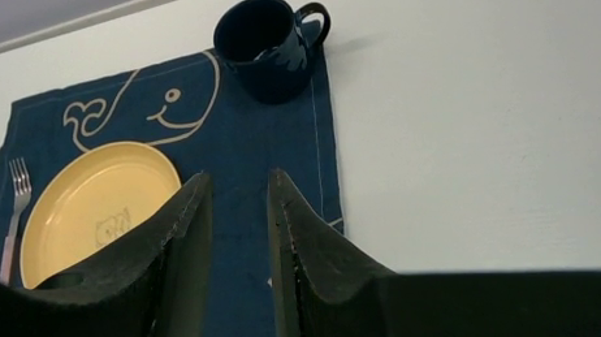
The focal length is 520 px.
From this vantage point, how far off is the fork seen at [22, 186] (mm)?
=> 640 millimeters
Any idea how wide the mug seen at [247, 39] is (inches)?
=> 4.3 inches
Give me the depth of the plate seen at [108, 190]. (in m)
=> 0.585 meters
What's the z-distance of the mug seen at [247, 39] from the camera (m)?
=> 0.568 meters
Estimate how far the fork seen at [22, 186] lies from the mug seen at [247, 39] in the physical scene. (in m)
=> 0.339 meters
